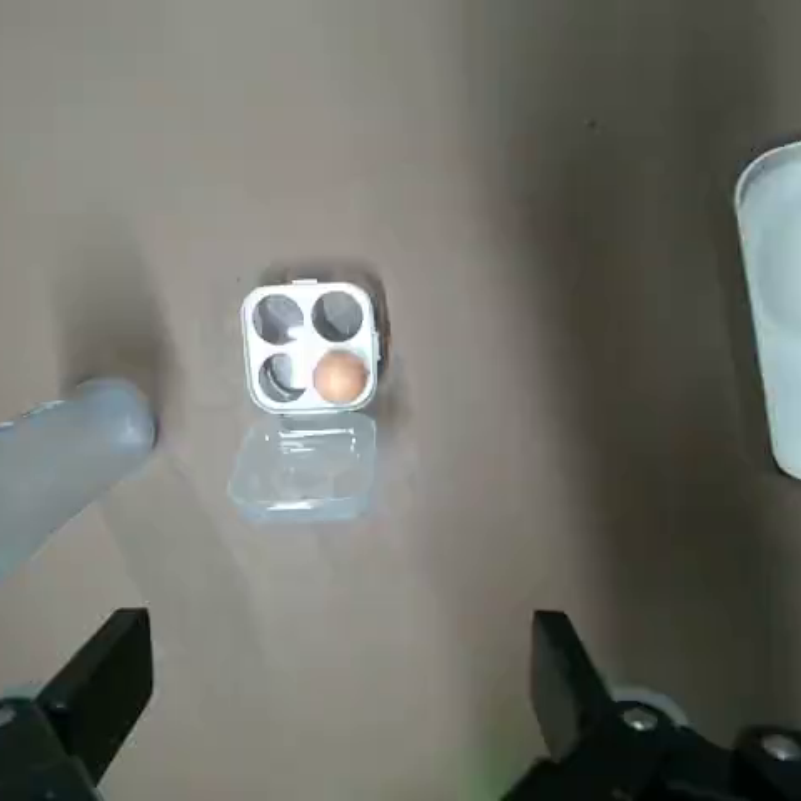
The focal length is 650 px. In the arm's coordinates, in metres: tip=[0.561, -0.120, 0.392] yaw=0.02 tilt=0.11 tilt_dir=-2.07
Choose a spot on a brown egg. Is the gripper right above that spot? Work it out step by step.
Brown egg: at (341, 374)
Spot straight below the gripper: (403, 367)
Offset right in the picture ≈ -0.046 m
Offset up in the picture ≈ 0.002 m
Picture right, in the arm's axes = (cos(yaw), sin(yaw)) = (cos(0.02), sin(0.02)) = (1.000, 0.020)
Picture up, in the arm's axes = (-sin(yaw), cos(yaw)) = (-0.020, 1.000)
Move = offset right × picture right + offset up × picture up = -0.046 × (1.000, 0.020) + 0.002 × (-0.020, 1.000) = (-0.046, 0.001) m
New position = tip + move = (0.561, -0.120) + (-0.046, 0.001) = (0.515, -0.119) m
Distance to move = √((-0.046)² + 0.001²) = 0.046 m
Lined up (within 0.02 m)? 0.046 ≥ 0.02, so no
